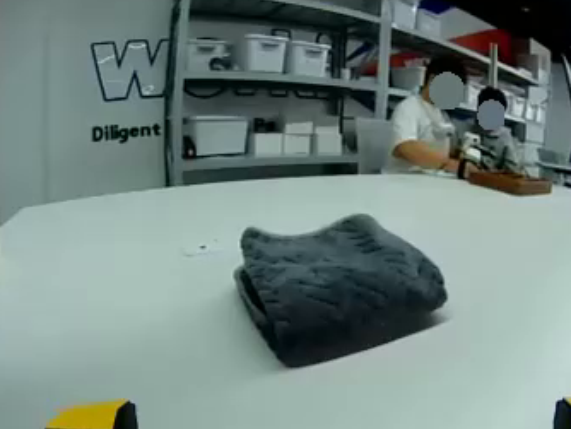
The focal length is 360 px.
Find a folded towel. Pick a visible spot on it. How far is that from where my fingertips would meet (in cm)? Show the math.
Where the fingertips would meet: at (333, 386), depth ≈ 12.4 cm
Folded towel: at (337, 284), depth ≈ 32.5 cm
Forward = object depth − fingertip depth = 32.5 − 12.4 = 20.1 cm
Right of the fingertips ≈ 0.0 cm
Down from the fingertips ≈ -1.7 cm
Total distance = √(forward² + right² + down²) = √(20.1² + 0.0² + (-1.7)²) = 20.2 cm
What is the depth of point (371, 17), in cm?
236.3
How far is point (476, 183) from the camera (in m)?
1.398
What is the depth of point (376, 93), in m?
2.575
